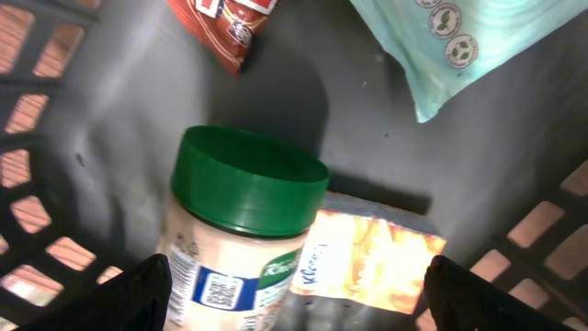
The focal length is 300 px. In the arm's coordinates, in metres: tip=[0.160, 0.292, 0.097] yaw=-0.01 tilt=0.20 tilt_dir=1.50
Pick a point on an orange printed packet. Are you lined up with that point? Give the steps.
Orange printed packet: pixel (374, 243)
Where the gripper would land: (293, 239)
Error right in the image ≈ 0.042 m
Error up in the image ≈ -0.021 m
Image right, in the arm's axes = (cos(yaw), sin(yaw)) = (cos(-0.01), sin(-0.01)) = (1.000, -0.010)
Image up, in the arm's axes = (-sin(yaw), cos(yaw)) = (0.010, 1.000)
Move = error right * image right + error up * image up = 0.042 * (1.000, -0.010) + (-0.021) * (0.010, 1.000) = (0.042, -0.021) m
Target = tip + move = (0.160, 0.292) + (0.042, -0.021) = (0.202, 0.271) m
Distance to move = sqrt(0.042^2 + (-0.021)^2) = 0.047 m
Lined up (within 0.02 m)? 0.047 >= 0.02, so no
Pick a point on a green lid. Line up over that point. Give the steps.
Green lid: pixel (250, 182)
Where the gripper would land: (293, 239)
Error right in the image ≈ -0.015 m
Error up in the image ≈ 0.025 m
Image right, in the arm's axes = (cos(yaw), sin(yaw)) = (cos(-0.01), sin(-0.01)) = (1.000, -0.010)
Image up, in the arm's axes = (-sin(yaw), cos(yaw)) = (0.010, 1.000)
Move = error right * image right + error up * image up = -0.015 * (1.000, -0.010) + 0.025 * (0.010, 1.000) = (-0.015, 0.025) m
Target = tip + move = (0.160, 0.292) + (-0.015, 0.025) = (0.145, 0.317) m
Distance to move = sqrt((-0.015)^2 + 0.025^2) = 0.029 m
Lined up to begin with (within 0.02 m)? 0.029 >= 0.02, so no
